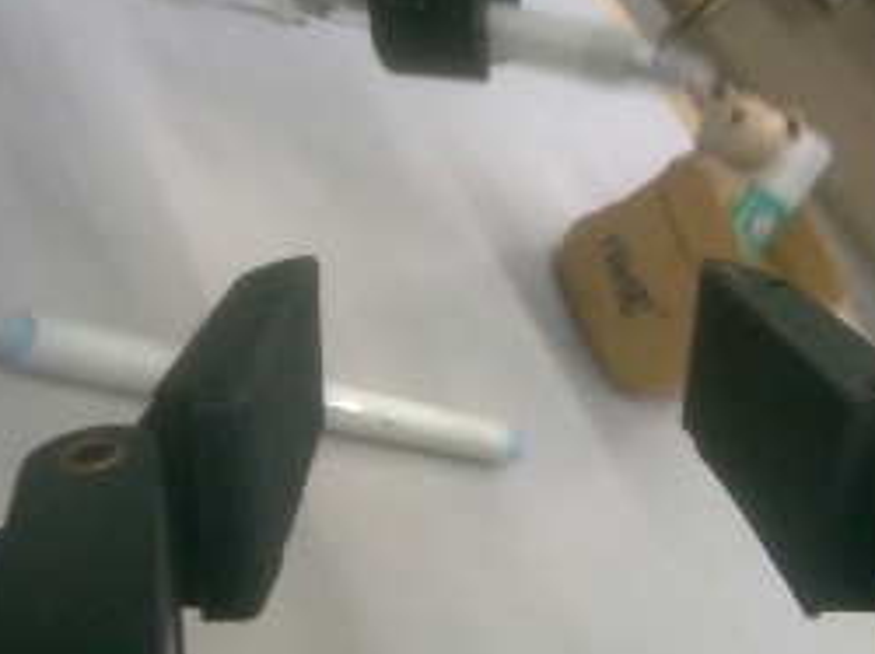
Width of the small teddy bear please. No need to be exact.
0.03 meters
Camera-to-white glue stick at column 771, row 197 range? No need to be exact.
0.27 meters
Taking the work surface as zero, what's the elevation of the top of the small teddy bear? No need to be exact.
0.10 meters
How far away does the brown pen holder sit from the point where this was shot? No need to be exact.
0.28 meters
